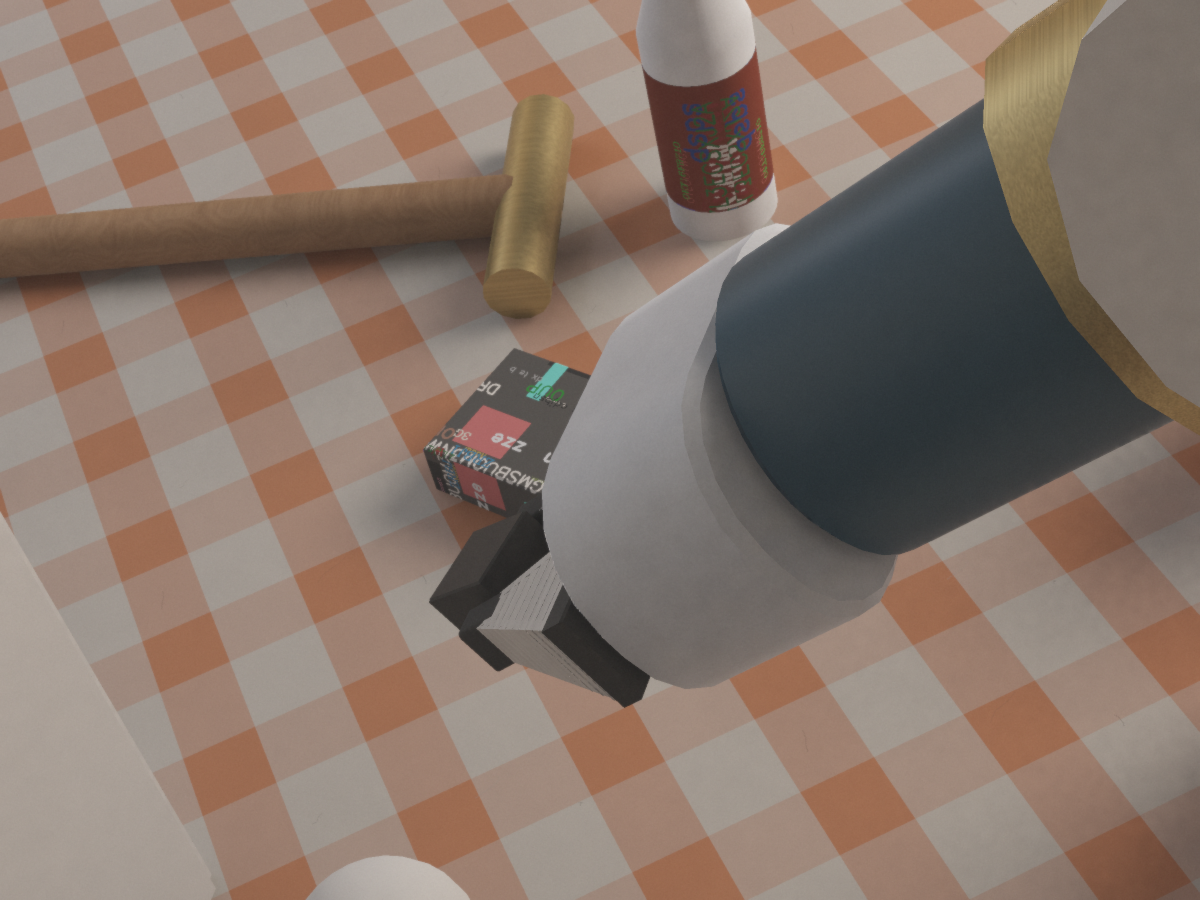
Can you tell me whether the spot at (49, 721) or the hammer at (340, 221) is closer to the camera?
the spot at (49, 721)
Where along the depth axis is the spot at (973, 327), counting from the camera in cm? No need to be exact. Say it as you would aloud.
thirty-three centimetres
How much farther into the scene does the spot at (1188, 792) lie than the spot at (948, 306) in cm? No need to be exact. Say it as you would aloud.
twenty-six centimetres
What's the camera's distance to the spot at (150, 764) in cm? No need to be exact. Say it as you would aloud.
sixty-eight centimetres
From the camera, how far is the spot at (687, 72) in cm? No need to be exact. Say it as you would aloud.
seventy-five centimetres
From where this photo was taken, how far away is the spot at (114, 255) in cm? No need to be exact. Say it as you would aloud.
eighty-five centimetres
